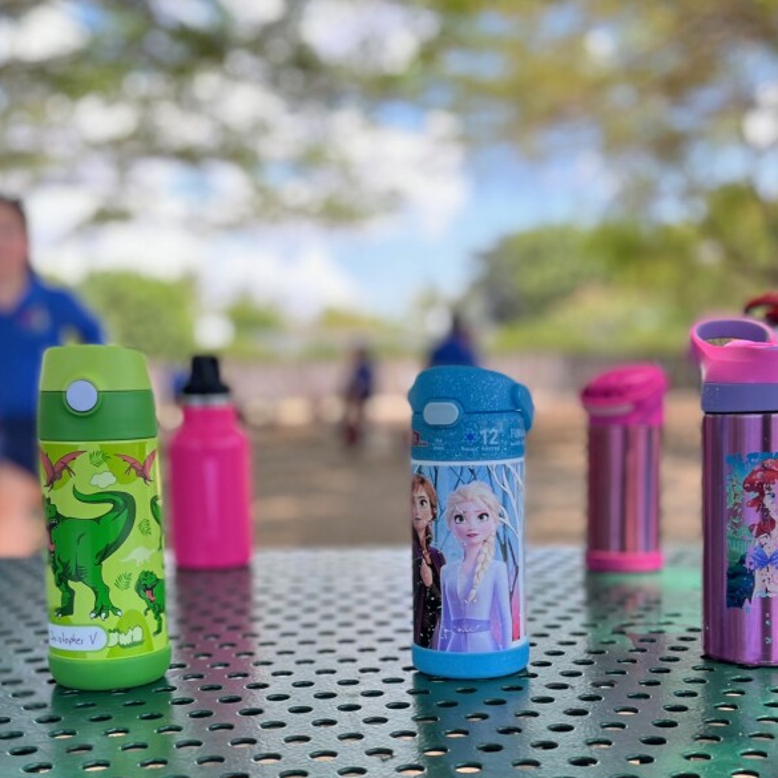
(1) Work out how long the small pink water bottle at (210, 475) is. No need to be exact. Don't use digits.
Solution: Eighteen centimetres.
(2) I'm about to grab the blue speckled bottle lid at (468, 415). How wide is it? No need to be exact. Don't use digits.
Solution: Seven centimetres.
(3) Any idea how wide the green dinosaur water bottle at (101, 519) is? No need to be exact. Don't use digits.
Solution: Seven centimetres.
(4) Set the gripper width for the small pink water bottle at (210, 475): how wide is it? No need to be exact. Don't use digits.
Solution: Seven centimetres.
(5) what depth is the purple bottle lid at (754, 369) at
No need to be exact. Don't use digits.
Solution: Ninety-seven centimetres.
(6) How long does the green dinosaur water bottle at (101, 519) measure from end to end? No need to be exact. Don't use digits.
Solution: Twenty-one centimetres.
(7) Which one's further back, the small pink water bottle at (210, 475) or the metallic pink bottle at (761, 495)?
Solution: The small pink water bottle.
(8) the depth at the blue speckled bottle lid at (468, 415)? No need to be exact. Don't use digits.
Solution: Ninety-nine centimetres.
